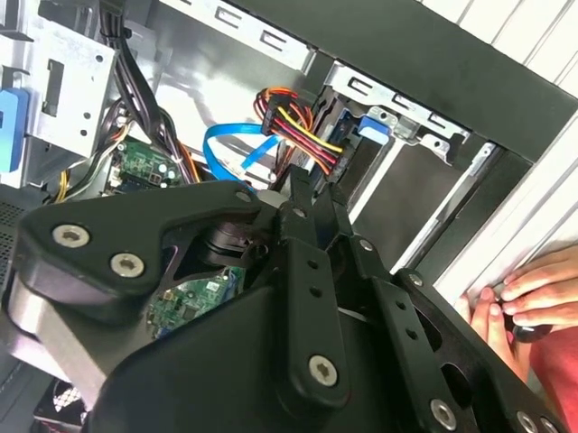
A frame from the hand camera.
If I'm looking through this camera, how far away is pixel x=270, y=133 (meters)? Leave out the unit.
0.213
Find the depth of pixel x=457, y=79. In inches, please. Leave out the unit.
6.7
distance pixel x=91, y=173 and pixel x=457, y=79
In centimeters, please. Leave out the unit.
33.4
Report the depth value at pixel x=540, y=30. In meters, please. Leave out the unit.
0.327
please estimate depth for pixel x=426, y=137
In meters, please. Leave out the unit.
0.199
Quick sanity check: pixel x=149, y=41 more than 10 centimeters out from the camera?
yes
